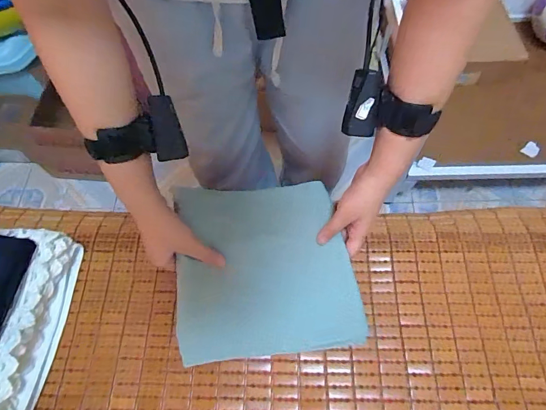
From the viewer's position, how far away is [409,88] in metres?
0.38

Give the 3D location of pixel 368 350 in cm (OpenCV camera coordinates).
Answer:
(11.8, 18.0, 45.6)

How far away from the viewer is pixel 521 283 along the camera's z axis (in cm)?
48.7

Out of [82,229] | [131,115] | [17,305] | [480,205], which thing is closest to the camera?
[131,115]

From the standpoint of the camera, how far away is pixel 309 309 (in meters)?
0.46

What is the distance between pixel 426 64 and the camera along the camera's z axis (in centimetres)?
35.1

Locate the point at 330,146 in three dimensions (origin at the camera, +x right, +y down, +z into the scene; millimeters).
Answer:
(93, -94, 593)

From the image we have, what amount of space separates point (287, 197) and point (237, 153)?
5.71 inches

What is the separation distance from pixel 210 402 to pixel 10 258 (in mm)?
297

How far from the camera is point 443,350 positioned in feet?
1.49

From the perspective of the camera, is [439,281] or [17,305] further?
[439,281]

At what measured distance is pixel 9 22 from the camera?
3.303ft

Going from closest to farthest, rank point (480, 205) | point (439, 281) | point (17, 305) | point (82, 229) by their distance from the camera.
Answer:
point (17, 305), point (439, 281), point (82, 229), point (480, 205)

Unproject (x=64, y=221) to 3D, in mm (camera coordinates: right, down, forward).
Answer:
(-316, 25, 558)

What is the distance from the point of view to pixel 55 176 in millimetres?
1202

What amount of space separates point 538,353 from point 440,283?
134 millimetres

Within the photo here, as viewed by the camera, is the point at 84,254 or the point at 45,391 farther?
the point at 84,254

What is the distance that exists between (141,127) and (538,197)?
123.2 cm

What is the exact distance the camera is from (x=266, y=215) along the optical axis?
507 mm

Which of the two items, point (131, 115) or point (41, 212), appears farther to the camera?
point (41, 212)

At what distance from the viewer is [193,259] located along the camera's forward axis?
460 mm

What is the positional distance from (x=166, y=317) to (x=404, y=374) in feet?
1.00
